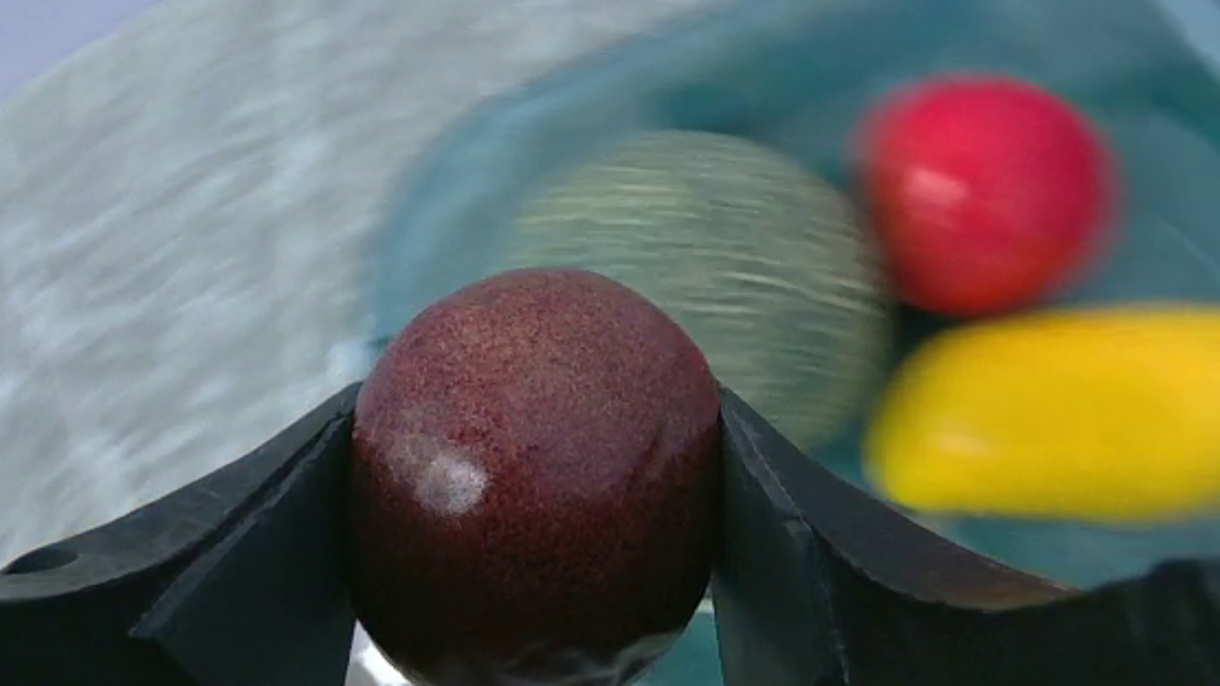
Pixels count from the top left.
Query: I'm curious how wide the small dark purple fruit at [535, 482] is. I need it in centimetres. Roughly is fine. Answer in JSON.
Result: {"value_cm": 6}
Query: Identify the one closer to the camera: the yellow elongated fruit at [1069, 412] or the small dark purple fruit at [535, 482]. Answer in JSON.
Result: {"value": "small dark purple fruit"}
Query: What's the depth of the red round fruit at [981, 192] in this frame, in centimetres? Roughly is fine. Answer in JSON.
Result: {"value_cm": 26}
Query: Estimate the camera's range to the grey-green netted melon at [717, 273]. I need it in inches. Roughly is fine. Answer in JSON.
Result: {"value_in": 9}
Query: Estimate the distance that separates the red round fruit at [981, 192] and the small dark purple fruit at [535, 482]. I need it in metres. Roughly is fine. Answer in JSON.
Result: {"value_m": 0.21}
